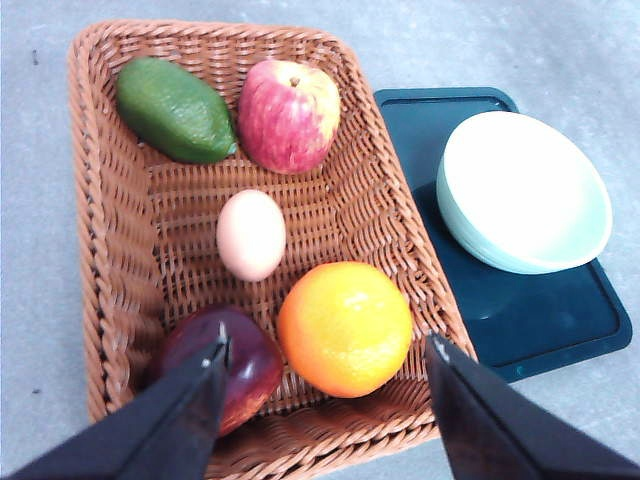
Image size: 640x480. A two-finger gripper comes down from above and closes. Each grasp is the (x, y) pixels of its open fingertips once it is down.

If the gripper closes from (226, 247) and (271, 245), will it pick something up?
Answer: No

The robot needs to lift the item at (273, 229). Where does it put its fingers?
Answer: [[198, 249], [295, 243]]

